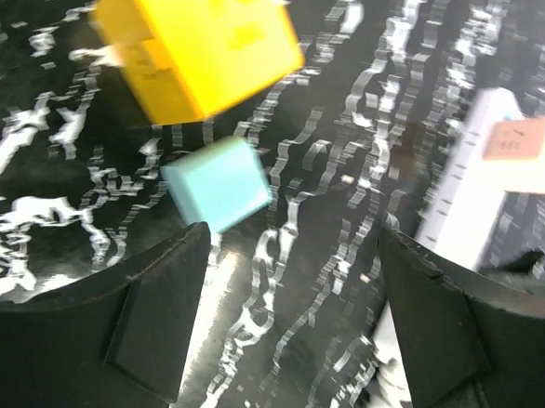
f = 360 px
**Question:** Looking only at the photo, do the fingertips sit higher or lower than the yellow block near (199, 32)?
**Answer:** lower

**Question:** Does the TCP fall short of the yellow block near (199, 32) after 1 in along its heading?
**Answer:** yes

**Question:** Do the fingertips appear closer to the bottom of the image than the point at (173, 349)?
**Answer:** no

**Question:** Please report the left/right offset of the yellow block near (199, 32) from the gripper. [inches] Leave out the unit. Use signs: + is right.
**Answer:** -1.5

